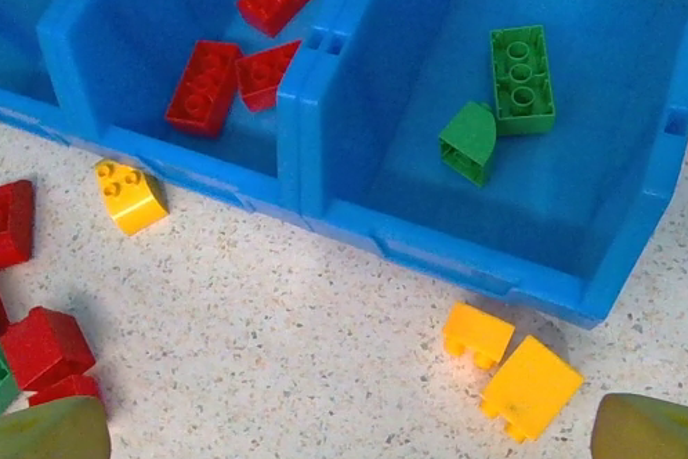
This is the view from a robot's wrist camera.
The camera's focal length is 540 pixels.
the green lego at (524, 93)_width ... 1.2 in
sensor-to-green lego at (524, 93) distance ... 12.5 in
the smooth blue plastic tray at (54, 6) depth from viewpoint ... 11.6 in
